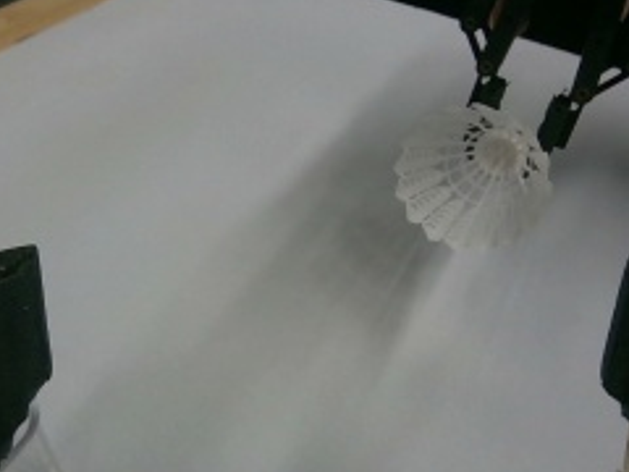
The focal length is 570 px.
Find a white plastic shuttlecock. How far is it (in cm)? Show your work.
Location: (475, 161)
Edges: (399, 175), (546, 175)
Size in the image = 546 − 399 = 147 px
Real size ≈ 6.8 cm
Distance from the camera = focal length × real size ÷ size in the image = 570 × 6.8 ÷ 147 = 26.4 cm
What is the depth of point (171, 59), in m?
0.47
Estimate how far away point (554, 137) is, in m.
0.27
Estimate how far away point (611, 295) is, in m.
0.33
